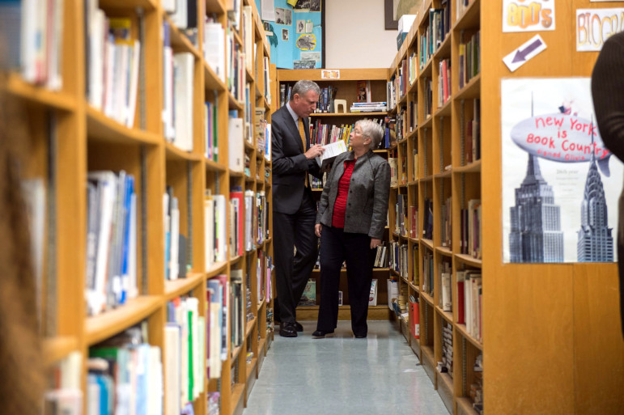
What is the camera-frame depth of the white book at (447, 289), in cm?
320.8
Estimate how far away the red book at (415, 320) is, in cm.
416.0
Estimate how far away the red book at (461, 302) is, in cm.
285.2
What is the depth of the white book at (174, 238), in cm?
177.2
